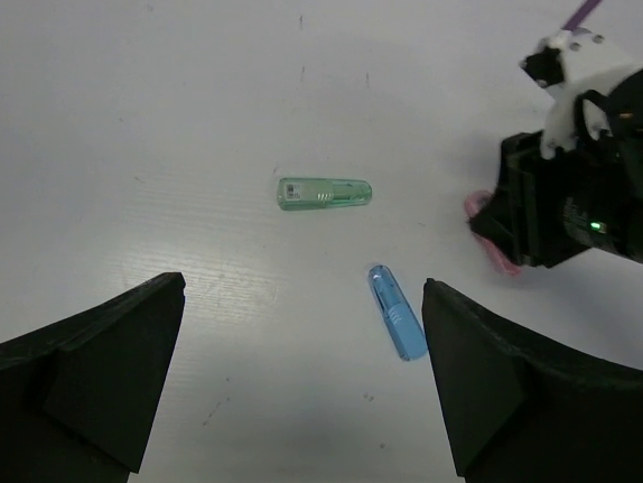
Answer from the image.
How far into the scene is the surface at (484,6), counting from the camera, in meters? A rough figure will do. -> 0.47 m
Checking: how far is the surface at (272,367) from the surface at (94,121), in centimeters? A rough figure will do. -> 26 cm
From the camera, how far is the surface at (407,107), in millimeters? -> 429 mm
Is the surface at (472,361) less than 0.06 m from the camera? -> No
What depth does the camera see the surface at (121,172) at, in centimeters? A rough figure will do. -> 37 cm
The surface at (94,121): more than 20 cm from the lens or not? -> Yes
